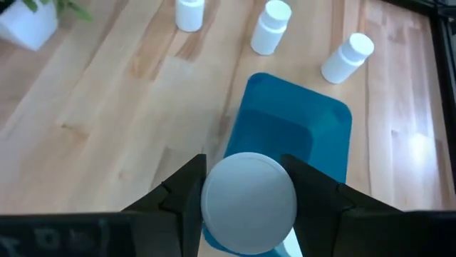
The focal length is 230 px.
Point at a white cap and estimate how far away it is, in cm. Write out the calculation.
Position in the image: (249, 195)
Opposite edges: (201, 203), (296, 203)
Span in the image = 296 - 201 = 95 px
Physical span: about 3.3 cm
Distance = focal length * physical span / span in the image = 230 * 3.3 / 95 = 8.0 cm
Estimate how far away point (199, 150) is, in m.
0.29
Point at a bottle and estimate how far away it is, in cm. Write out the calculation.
Position in the image: (276, 14)
Opposite edges: (258, 21), (282, 33)
Span in the image = sqrt((282 - 258)^2 + (33 - 21)^2) = 27 px
Physical span: about 3.7 cm
Distance = focal length * physical span / span in the image = 230 * 3.7 / 27 = 31.5 cm
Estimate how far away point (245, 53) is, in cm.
35.4
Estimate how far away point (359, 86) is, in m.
0.37
